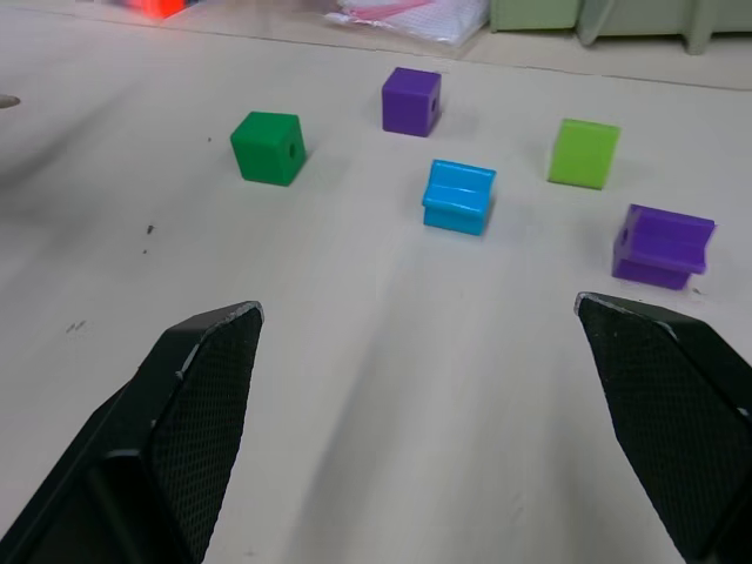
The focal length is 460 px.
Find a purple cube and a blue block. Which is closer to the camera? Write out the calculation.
Purple cube: at (411, 93), depth ≈ 26.9 cm
Blue block: at (458, 193), depth ≈ 21.8 cm
Comparison: 21.8 < 26.9
Closer: blue block
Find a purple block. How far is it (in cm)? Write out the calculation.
Location: (659, 247)
Opposite edges: (654, 285), (670, 211)
Size in the image = √((670 - 654)² + (285 - 211)²) = 76 px
True size ≈ 3.2 cm
Depth = focal length × true size / size in the image = 460 × 3.2 / 76 = 19.4 cm
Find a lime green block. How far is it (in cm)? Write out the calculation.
Location: (267, 141)
Opposite edges: (233, 145), (305, 151)
Size in the image = √((305 - 233)² + (151 - 145)²) = 72 px
True size ≈ 4.1 cm
Depth = focal length × true size / size in the image = 460 × 4.1 / 72 = 26.2 cm
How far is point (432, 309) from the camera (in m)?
0.196
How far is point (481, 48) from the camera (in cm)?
36.7
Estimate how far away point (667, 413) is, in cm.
7.2
